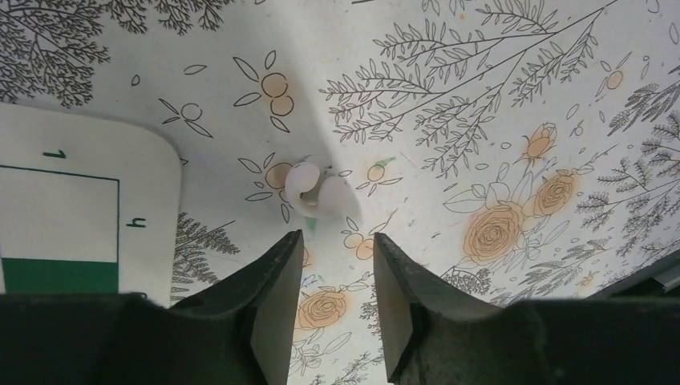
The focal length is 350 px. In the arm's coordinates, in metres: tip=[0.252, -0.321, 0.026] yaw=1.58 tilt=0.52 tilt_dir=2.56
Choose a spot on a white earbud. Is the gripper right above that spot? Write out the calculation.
White earbud: at (303, 176)
Going straight down, the gripper lands at: (327, 223)
Gap right in the image ≈ -0.012 m
Gap up in the image ≈ 0.027 m
Image right, in the arm's axes = (cos(yaw), sin(yaw)) = (cos(1.58), sin(1.58)) = (-0.009, 1.000)
Image up, in the arm's axes = (-sin(yaw), cos(yaw)) = (-1.000, -0.009)
Move = gap right × image right + gap up × image up = -0.012 × (-0.009, 1.000) + 0.027 × (-1.000, -0.009) = (-0.027, -0.012) m
Goal = tip + move = (0.252, -0.321) + (-0.027, -0.012) = (0.225, -0.333) m
Distance to move = √((-0.027)² + (-0.012)²) = 0.030 m
Lined up (within 0.02 m)? 0.030 ≥ 0.02, so no
